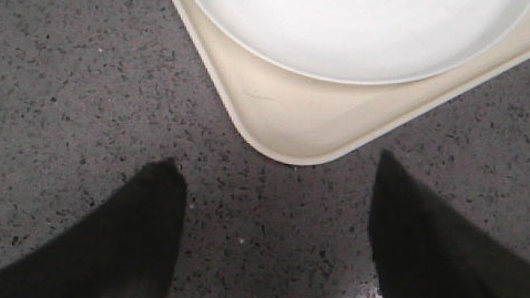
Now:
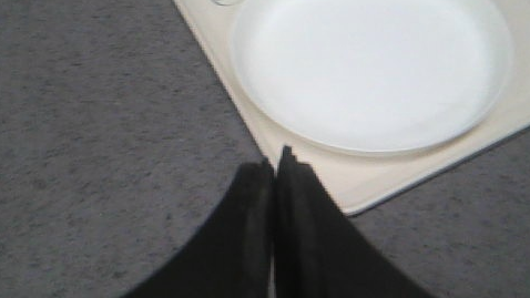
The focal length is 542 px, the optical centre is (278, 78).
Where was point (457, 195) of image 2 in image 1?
[455, 132]
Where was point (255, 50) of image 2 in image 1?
out of view
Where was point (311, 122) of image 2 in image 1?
[274, 29]
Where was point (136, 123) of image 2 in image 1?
[37, 23]
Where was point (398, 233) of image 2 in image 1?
hidden
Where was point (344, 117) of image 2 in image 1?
[318, 23]
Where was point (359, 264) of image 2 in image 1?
on the gripper
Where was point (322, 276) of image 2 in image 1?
on the gripper
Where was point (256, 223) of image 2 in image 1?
on the gripper
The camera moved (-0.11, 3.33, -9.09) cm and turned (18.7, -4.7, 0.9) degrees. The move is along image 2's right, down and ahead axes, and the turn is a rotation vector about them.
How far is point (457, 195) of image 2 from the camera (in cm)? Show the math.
Same point in image 1: (455, 132)
Lens distortion: small
Without the rotation = (455, 132) rotated by (-18.7, 4.7, -0.9) degrees = (528, 325)
Disparity in y = 325 - 195 = 130 px
Pixels from centre = 325 - 78 = 247 px
Depth = (focal length * move down - pixels from centre * move ahead) / disparity = (542 * 3.33 - 247 * (-9.09)) / 130 = (1804.86 - (-2245.23)) / 130 = 4050.09 / 130 = 31.2 cm
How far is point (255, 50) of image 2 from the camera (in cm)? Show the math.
Same point in image 1: out of view, so can't triangulate
Depth by eye ≈ 38.6 cm
